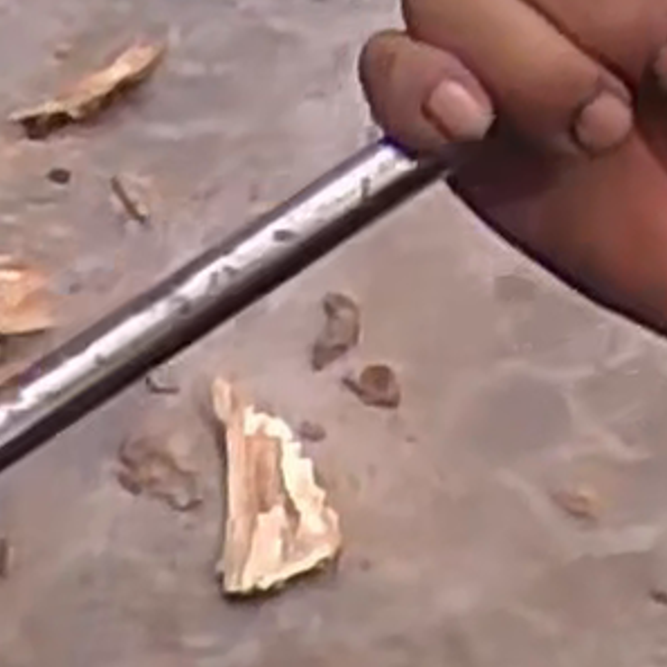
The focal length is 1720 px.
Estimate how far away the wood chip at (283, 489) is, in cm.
96.4
